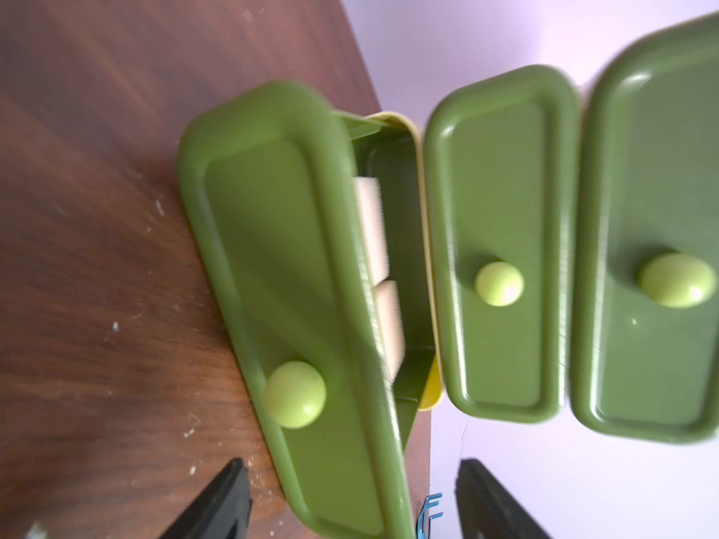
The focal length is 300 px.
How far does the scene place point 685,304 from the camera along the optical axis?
140 mm

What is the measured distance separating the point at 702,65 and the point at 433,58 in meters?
0.259

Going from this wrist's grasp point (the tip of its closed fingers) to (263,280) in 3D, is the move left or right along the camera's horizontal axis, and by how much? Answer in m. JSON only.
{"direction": "left", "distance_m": 0.035}

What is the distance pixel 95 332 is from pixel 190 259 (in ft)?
0.137

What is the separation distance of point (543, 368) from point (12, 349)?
0.237 meters

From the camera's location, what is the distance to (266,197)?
4.17 inches

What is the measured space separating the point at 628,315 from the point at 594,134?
0.284 ft

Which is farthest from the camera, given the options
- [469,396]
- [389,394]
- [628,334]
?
[469,396]

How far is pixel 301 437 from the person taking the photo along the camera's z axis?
5.41 inches

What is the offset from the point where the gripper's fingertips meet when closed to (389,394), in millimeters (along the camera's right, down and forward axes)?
(14, -10, 26)

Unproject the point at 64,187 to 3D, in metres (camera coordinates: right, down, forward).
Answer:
(-0.088, -0.023, 0.089)

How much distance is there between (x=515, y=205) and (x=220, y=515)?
0.177 metres

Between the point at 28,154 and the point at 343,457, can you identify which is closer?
the point at 28,154

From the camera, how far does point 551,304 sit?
0.174 meters

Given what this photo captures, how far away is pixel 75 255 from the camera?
0.089m

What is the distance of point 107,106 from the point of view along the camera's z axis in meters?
0.102

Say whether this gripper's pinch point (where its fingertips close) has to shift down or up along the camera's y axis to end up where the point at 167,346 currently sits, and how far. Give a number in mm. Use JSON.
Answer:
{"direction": "up", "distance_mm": 29}

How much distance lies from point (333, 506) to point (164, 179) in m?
0.160

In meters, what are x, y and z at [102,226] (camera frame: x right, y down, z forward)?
(-0.083, -0.013, 0.096)

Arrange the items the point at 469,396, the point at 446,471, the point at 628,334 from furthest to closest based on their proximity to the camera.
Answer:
1. the point at 446,471
2. the point at 469,396
3. the point at 628,334

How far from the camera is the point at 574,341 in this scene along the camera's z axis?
0.579ft

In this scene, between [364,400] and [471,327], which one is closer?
[364,400]

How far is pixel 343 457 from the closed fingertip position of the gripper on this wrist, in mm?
47

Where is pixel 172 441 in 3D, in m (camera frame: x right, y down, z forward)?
(-0.072, 0.062, 0.109)

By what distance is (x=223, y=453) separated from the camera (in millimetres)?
129

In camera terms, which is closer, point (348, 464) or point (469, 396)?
point (348, 464)

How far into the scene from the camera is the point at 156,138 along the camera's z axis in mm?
117
